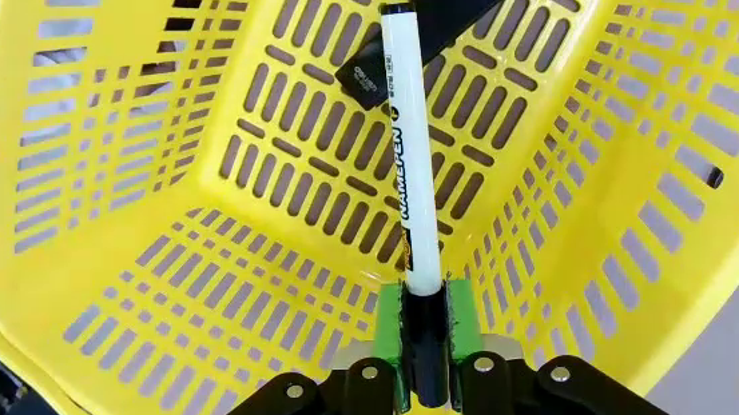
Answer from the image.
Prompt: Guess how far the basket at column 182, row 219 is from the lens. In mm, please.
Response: Somewhere near 294mm.

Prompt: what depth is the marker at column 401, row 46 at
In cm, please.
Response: Approximately 12.3cm.

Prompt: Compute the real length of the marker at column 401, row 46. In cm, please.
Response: About 8.5cm.

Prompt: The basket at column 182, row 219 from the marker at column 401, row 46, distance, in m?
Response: Close to 0.230m.

